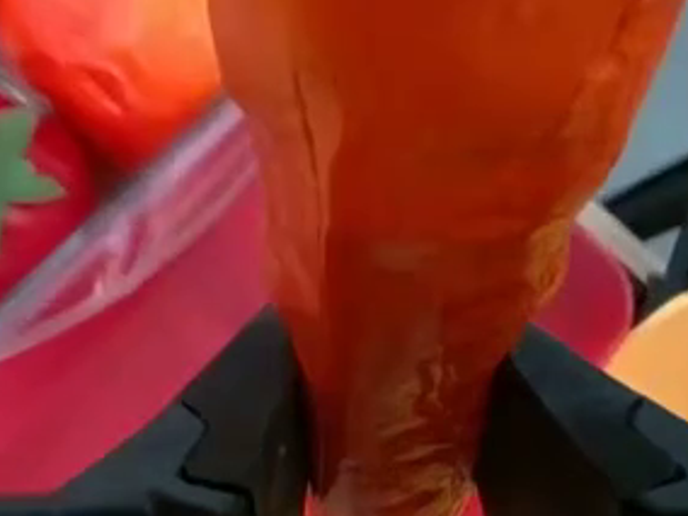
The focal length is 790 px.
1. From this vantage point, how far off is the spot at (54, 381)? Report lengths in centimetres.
25.4 centimetres
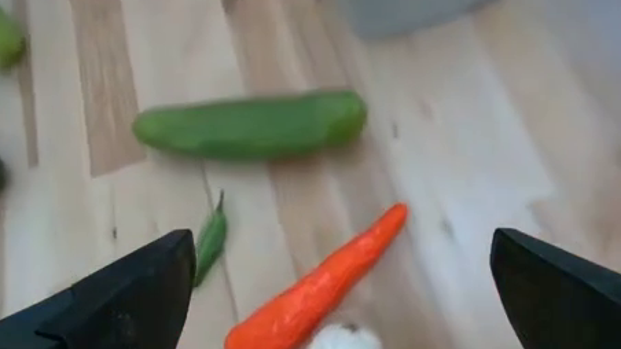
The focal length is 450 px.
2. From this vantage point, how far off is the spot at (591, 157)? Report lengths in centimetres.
28.7 centimetres
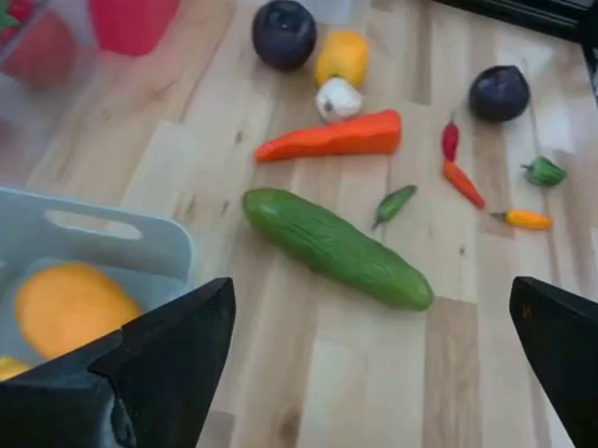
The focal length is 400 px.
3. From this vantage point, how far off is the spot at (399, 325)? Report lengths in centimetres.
31.4 centimetres
